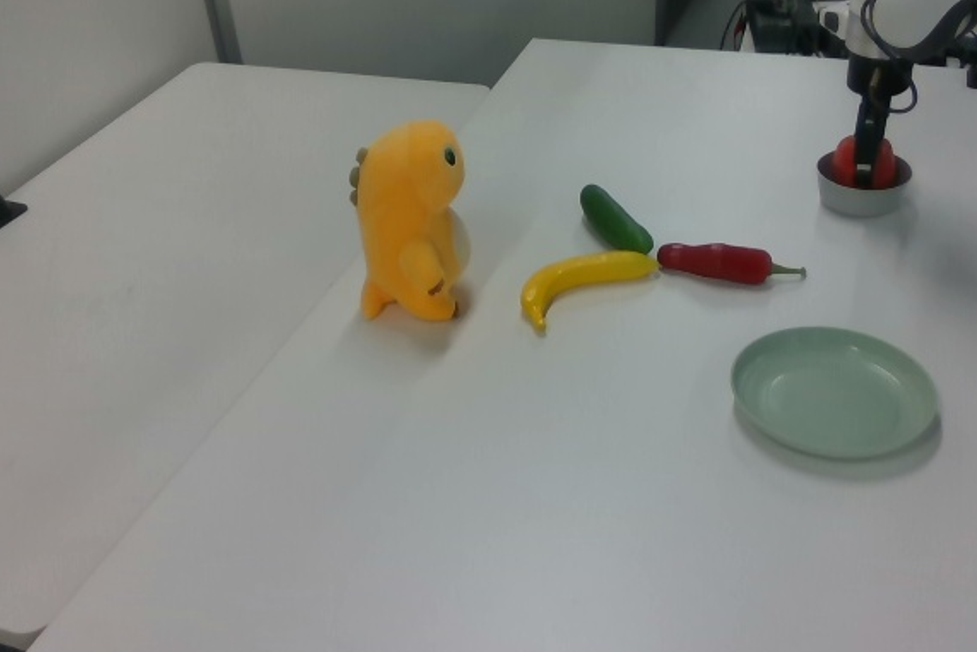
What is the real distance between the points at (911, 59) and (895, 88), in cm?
15.0
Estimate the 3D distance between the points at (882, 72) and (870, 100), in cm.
3.7
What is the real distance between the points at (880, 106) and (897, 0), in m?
0.219
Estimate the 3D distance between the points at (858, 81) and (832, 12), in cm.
9.1
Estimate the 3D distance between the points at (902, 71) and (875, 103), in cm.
4.8
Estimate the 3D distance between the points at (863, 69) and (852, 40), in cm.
3.8
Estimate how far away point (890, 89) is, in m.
1.257
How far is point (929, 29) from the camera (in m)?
1.066
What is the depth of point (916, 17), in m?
1.065
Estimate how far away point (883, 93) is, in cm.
126.0
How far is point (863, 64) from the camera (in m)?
1.253
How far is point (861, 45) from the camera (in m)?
1.231
